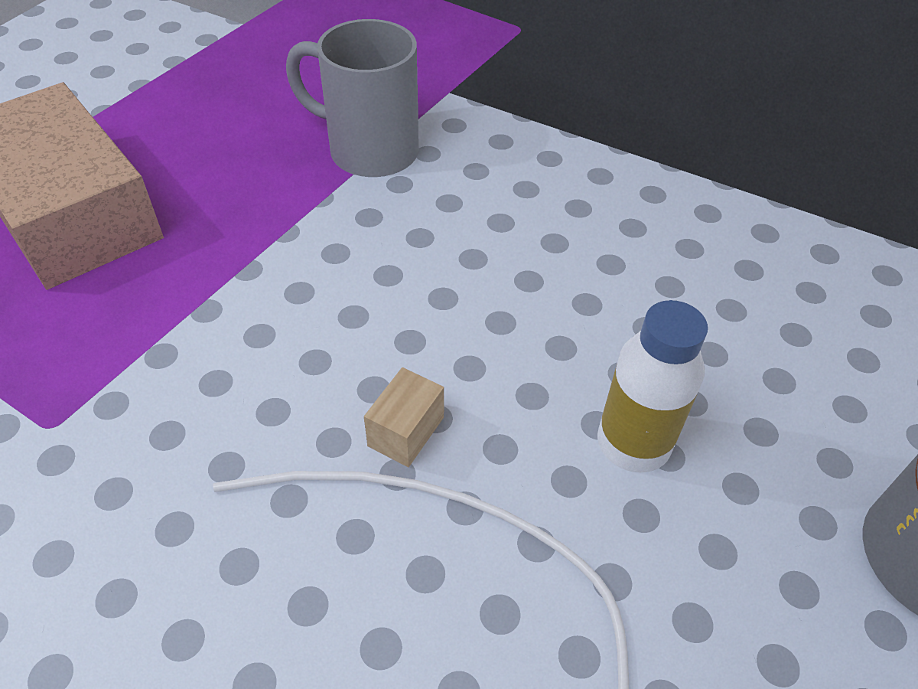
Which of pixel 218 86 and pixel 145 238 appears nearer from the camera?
pixel 145 238

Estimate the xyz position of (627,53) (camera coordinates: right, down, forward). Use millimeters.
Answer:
(196, -338, 927)

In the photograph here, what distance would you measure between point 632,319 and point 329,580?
25.5 centimetres

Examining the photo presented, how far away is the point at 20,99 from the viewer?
1.865ft

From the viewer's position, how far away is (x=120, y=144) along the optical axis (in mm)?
629

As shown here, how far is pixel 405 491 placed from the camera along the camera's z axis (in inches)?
17.35

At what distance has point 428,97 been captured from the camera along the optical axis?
67.8cm

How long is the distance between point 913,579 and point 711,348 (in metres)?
0.177

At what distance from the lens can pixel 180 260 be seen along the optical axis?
549 mm

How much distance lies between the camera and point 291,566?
0.412 meters

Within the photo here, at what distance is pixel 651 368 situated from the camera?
391mm

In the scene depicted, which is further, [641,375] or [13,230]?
[13,230]

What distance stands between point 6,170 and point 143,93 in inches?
7.26

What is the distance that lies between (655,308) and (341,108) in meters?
0.295

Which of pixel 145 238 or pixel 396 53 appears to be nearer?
pixel 145 238

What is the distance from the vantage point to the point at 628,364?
40.2 cm

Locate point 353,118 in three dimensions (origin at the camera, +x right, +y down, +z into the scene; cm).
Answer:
(-7.5, -16.2, 57.1)
